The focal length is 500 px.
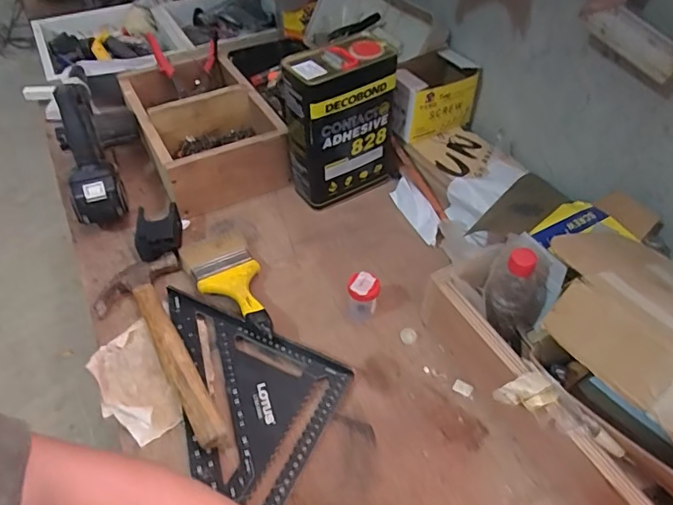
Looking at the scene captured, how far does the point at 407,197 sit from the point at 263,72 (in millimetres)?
518

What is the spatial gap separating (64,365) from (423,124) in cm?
154.0

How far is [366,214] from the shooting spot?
85.0 cm

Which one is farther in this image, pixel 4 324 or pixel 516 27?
pixel 4 324

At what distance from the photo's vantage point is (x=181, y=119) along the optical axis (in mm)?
942

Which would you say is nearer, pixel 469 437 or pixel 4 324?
pixel 469 437

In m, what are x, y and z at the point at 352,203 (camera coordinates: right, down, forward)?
(0.028, -0.087, 0.879)

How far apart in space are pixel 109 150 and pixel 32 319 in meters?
1.25

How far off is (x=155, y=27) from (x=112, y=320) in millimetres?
1078

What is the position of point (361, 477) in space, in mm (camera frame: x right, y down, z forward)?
(29, 258, 572)

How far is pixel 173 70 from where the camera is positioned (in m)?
1.00

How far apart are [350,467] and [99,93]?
958mm

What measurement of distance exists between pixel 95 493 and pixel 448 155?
28.29 inches

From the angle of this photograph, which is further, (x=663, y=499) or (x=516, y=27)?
(x=516, y=27)

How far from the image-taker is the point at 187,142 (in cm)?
91.2

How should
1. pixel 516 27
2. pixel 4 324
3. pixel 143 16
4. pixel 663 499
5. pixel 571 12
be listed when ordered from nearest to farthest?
pixel 663 499
pixel 571 12
pixel 516 27
pixel 143 16
pixel 4 324

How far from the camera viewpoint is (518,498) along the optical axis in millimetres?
551

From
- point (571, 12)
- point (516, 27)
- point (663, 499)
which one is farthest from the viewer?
point (516, 27)

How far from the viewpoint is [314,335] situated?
0.70 meters

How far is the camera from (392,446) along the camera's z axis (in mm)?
594

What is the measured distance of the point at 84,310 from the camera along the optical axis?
1883mm

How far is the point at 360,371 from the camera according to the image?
25.40 inches

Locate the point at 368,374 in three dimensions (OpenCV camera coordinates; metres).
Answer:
(0.041, 0.157, 0.644)
